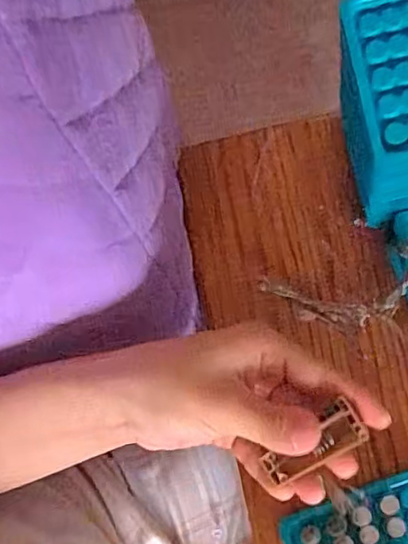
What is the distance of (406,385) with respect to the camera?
1.101 ft

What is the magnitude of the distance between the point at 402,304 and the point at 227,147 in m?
0.163

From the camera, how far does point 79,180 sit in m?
0.227

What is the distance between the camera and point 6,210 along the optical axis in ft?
0.717

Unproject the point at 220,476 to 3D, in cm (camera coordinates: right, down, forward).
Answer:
(1.2, 14.6, 38.3)

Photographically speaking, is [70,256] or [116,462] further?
[116,462]

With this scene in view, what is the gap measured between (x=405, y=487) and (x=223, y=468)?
0.443ft

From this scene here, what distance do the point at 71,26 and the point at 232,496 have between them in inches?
11.48

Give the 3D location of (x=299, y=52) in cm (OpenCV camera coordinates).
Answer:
(18.2, -38.5, 107.7)

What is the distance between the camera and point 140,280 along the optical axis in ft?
0.924

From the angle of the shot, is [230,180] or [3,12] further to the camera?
[230,180]

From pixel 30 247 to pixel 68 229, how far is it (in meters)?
0.018

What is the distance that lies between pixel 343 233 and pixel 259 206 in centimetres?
6.2

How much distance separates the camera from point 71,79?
22.6 centimetres

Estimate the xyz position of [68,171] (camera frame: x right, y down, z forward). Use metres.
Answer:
(-0.046, -0.033, 0.221)

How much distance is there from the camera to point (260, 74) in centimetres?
109.6

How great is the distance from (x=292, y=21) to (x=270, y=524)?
0.956 m

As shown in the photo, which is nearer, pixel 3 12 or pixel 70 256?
pixel 3 12

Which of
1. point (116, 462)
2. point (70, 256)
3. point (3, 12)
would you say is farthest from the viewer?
point (116, 462)

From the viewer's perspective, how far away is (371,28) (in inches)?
12.07

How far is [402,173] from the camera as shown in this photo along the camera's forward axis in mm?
302

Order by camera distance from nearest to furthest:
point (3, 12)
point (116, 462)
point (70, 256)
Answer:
point (3, 12) < point (70, 256) < point (116, 462)

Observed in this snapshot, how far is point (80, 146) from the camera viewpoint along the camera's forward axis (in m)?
0.227
